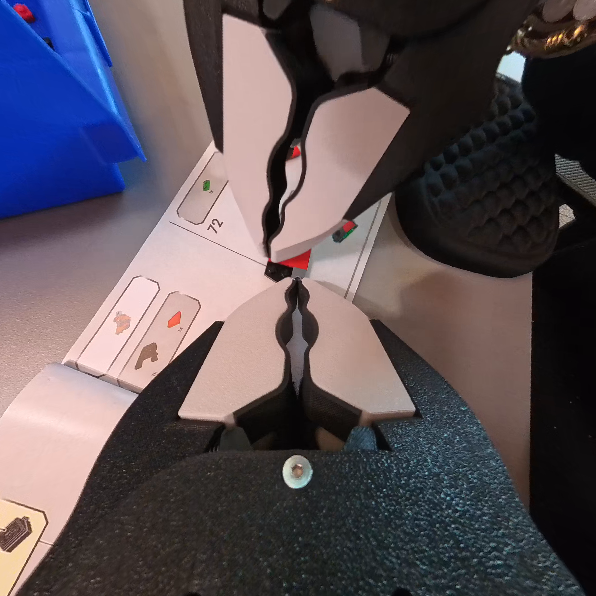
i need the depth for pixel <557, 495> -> around 14.5 cm
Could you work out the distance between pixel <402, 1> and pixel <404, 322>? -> around 14.3 cm
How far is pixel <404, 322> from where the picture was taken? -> around 16.4 cm
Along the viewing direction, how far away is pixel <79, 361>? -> around 12.5 cm
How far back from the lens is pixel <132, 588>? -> around 3.7 cm
